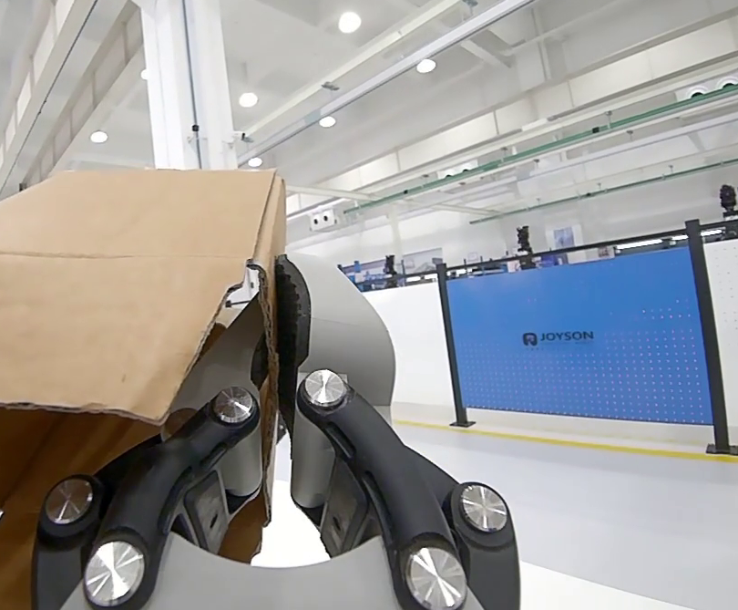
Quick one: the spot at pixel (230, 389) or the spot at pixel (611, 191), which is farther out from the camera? the spot at pixel (611, 191)
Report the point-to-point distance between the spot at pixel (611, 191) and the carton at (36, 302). 5.51 meters
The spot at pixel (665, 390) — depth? 2.62 meters
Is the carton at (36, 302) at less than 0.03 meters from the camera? no
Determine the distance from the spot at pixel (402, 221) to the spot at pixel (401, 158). 0.79 meters
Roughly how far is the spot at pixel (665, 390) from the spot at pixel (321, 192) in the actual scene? 3.93 meters
